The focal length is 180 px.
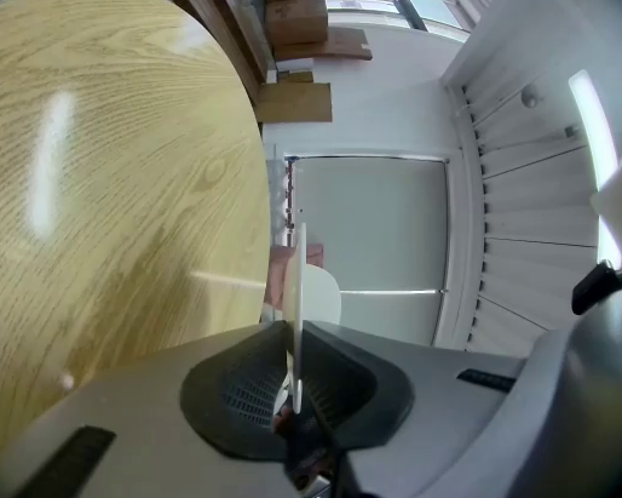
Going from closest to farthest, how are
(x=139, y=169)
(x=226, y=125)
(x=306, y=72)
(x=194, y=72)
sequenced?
(x=139, y=169)
(x=194, y=72)
(x=226, y=125)
(x=306, y=72)

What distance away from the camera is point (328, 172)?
193.1cm

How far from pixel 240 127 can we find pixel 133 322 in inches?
11.49

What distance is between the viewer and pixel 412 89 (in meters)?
1.600

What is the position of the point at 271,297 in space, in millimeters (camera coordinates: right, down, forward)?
(-324, 410, 1489)

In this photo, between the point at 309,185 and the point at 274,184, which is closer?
the point at 274,184

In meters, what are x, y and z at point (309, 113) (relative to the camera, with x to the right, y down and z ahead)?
(0.007, -1.483, 1.691)

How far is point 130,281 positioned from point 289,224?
1924mm

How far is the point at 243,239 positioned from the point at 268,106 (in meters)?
2.081

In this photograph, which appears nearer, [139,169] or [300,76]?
[139,169]

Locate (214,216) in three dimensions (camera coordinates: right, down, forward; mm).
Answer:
(-121, -40, 208)

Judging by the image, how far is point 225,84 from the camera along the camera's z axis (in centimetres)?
17.3

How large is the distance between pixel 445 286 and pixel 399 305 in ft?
2.030

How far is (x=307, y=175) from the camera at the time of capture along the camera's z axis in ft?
6.373

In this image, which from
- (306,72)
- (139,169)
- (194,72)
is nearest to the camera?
(139,169)

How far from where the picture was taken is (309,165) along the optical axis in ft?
6.333

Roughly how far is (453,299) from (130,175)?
2661mm

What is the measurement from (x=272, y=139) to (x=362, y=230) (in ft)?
4.671

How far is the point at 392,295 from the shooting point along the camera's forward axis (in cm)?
205.3

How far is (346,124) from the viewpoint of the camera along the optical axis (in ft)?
5.675

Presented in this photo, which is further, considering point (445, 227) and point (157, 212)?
point (445, 227)

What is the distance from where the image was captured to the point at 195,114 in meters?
0.136

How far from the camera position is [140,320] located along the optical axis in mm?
104
